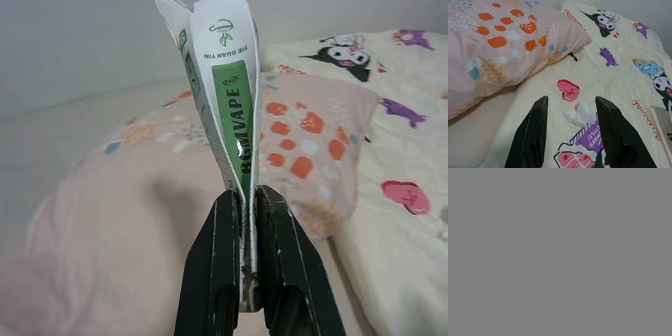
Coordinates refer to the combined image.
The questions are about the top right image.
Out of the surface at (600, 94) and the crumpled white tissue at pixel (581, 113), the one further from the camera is the surface at (600, 94).
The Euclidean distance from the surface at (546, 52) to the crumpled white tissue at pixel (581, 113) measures 18.1 cm.
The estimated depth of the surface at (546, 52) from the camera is 37.3 cm.
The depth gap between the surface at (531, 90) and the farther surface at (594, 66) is 16.3 cm.
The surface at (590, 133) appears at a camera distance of 34.6 cm.
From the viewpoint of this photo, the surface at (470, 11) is 31.7 cm away.
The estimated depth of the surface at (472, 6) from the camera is 33.3 cm.
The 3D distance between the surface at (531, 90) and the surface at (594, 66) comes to 27.0 cm.
